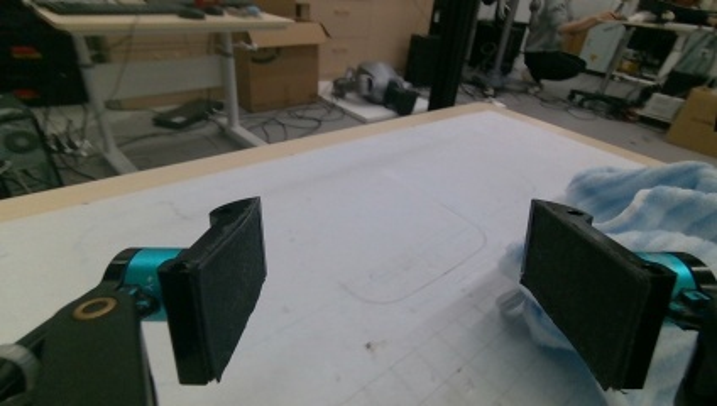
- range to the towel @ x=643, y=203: 191 mm.
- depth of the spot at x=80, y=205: 308 mm.
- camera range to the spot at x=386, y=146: 469 mm.
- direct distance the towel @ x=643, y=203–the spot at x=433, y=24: 3389 mm.
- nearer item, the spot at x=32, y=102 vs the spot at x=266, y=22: The spot at x=266, y=22.
